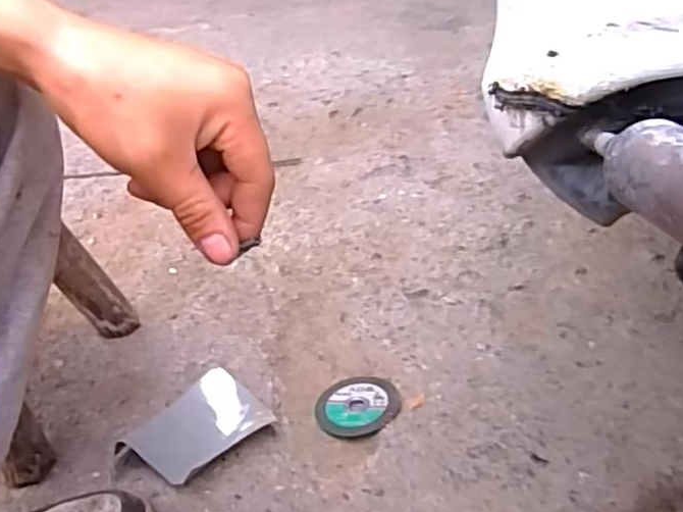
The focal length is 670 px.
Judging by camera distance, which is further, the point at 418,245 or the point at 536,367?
the point at 418,245

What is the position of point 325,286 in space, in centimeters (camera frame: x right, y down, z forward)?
(-2.0, 3.9, 87.6)

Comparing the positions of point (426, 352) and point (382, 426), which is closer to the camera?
point (382, 426)

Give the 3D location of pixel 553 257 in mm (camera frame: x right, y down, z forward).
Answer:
(282, 2, 897)

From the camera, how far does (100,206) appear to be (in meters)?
1.130

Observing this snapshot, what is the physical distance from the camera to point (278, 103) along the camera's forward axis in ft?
4.757

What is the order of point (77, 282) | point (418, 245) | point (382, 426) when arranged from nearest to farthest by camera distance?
point (382, 426) < point (77, 282) < point (418, 245)

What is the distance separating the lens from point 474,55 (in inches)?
61.01

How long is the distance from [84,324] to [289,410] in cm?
32.5

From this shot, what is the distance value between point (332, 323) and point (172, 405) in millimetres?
213

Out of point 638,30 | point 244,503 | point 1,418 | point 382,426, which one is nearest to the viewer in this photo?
point 638,30

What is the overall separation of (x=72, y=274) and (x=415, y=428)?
0.396m

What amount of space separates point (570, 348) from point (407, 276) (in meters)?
0.232

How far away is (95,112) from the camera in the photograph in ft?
0.944

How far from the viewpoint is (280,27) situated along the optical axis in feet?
6.673

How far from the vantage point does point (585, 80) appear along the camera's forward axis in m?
0.284

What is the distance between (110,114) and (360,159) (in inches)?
34.94

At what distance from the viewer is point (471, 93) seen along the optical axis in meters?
1.389

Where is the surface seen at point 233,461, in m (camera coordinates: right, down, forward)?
(-0.101, 0.193, 0.633)

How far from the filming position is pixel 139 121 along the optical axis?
0.957ft

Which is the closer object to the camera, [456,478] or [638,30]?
[638,30]

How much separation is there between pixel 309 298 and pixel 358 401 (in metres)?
0.195

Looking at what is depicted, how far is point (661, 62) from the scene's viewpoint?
0.245 m
